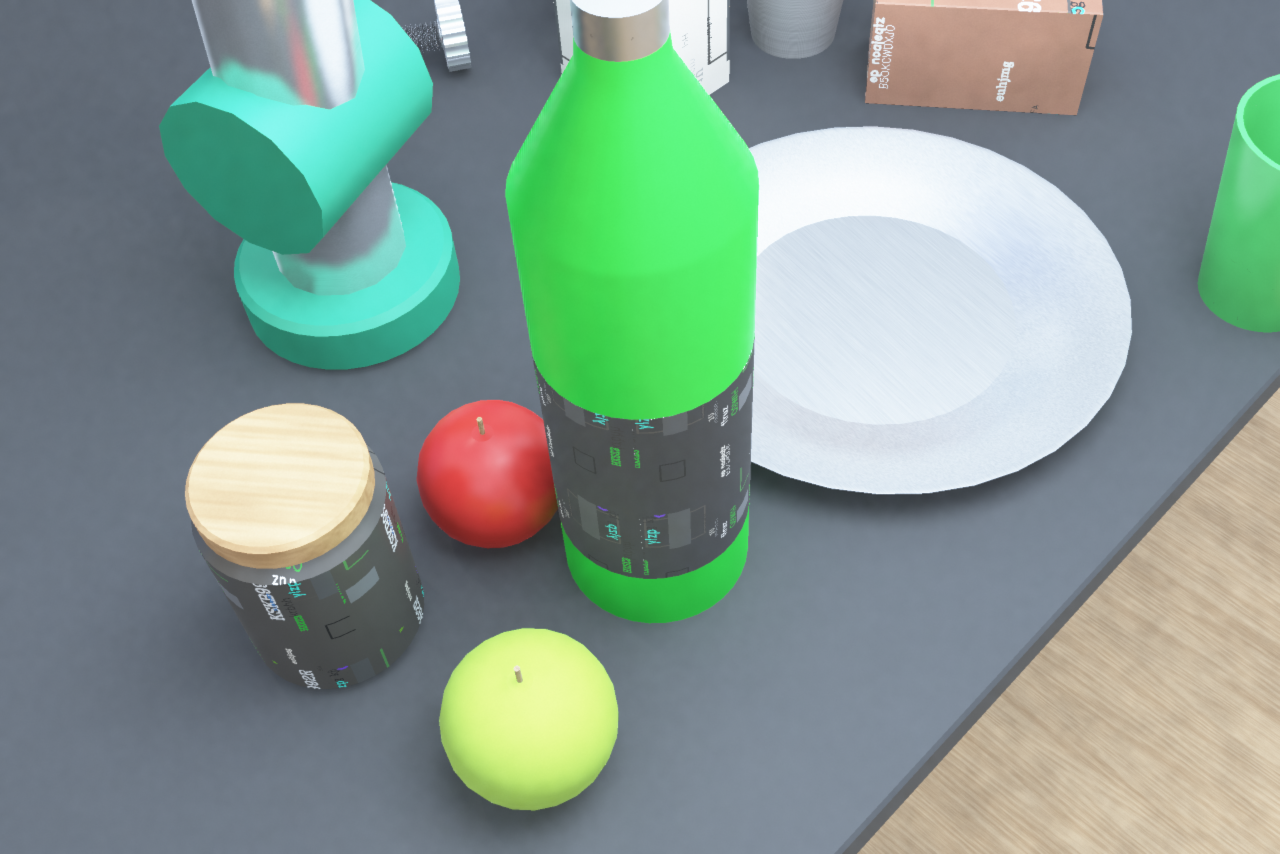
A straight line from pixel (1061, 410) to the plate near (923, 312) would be 98 millimetres long.
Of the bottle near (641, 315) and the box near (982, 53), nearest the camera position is the bottle.
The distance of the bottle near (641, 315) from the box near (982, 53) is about 437 millimetres.
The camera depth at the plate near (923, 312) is 729 millimetres.
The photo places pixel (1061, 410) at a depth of 668 millimetres.
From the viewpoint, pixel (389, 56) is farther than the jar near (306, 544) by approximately 125 millimetres.
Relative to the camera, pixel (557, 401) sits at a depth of 518 millimetres.
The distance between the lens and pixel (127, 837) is 576 millimetres.
